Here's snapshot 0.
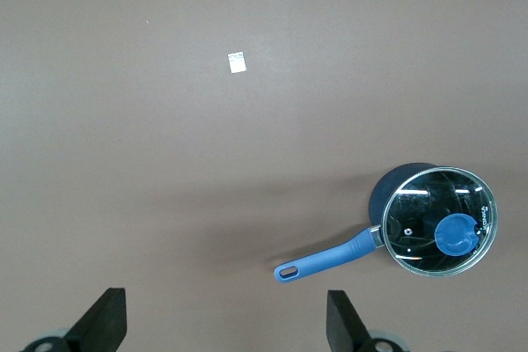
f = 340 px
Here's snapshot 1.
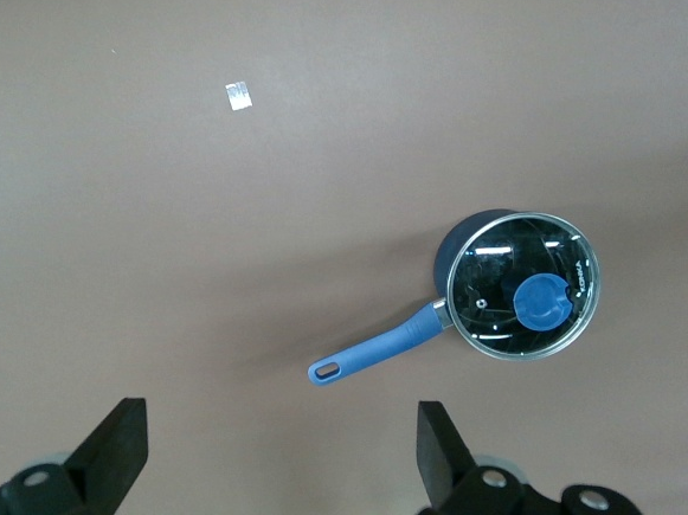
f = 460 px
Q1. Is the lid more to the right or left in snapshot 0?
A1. Right

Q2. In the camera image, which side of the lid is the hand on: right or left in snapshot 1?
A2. Left

